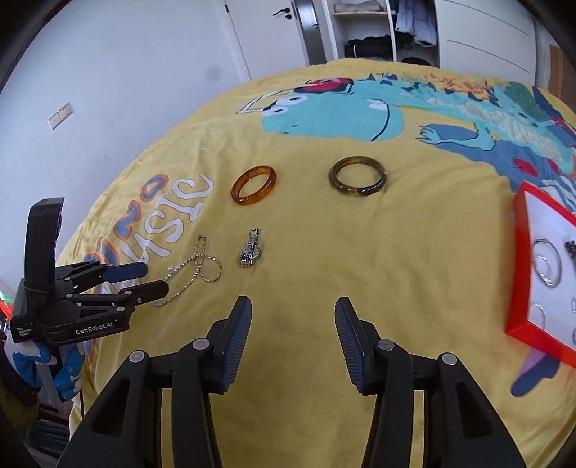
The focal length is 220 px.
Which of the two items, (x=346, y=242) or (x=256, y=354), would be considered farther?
(x=346, y=242)

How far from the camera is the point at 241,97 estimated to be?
68.4cm

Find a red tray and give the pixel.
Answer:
(520, 273)

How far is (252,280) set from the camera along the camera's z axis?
229 millimetres

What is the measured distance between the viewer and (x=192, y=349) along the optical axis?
0.072 m

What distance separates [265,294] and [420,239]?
17.1 centimetres

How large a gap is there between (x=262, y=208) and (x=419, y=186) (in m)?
0.211

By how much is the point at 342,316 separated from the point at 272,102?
0.643m

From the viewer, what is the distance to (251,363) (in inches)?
6.90

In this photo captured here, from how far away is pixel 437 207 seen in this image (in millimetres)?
223

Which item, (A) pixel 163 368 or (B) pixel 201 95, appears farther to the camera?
(B) pixel 201 95

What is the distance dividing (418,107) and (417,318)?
47.5 centimetres

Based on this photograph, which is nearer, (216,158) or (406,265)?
(406,265)

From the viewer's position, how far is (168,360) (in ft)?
0.227

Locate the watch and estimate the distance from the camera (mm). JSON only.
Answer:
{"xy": [251, 253], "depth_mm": 251}

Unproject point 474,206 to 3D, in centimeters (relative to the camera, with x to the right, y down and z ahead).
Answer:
(22.7, -4.9, 20.7)

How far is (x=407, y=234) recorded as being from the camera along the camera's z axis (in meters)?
0.215

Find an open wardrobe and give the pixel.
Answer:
(374, 32)

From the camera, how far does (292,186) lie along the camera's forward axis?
0.982 feet

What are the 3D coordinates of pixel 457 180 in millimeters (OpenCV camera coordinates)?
(227, -90, 236)
